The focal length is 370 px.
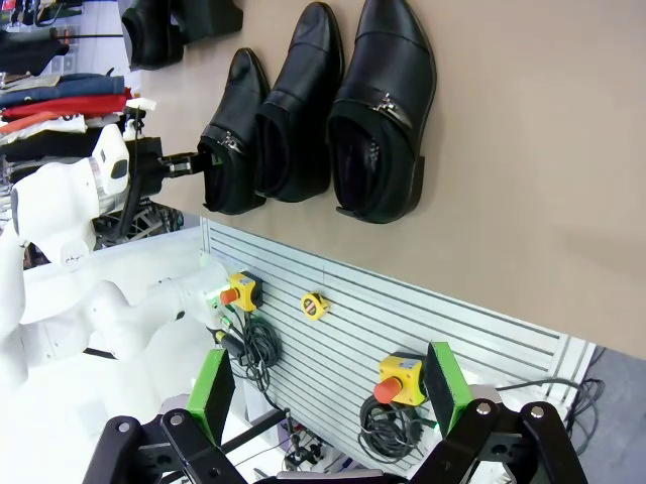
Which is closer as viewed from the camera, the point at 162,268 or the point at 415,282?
the point at 415,282

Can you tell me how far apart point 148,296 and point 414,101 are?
0.824m

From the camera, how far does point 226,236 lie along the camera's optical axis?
1004mm

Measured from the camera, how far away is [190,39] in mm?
557

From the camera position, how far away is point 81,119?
1389mm

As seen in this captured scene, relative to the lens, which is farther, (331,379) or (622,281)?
(331,379)

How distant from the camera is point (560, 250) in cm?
31.5

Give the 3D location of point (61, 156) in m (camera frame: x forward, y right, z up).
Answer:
(1.432, -1.290, 0.453)

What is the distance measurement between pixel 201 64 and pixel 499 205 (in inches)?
24.97

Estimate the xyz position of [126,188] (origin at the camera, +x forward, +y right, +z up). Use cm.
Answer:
(45.5, -27.4, 8.5)

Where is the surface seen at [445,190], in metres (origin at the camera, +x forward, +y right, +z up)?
(0.392, 0.137, 0.066)

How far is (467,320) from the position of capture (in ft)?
1.828

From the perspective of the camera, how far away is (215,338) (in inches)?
45.31

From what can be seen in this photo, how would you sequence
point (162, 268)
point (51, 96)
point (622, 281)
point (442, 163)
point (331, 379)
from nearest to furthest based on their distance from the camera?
point (622, 281)
point (442, 163)
point (331, 379)
point (51, 96)
point (162, 268)

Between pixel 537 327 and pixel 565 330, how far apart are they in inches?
6.44

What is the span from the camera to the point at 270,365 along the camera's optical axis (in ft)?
3.162

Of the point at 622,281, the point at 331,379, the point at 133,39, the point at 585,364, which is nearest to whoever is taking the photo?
the point at 622,281

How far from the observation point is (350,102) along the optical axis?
0.342 meters

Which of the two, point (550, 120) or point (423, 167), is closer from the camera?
point (550, 120)

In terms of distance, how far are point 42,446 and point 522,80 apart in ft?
6.392

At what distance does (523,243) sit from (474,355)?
287 millimetres

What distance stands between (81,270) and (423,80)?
1857 mm

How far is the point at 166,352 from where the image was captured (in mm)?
1715
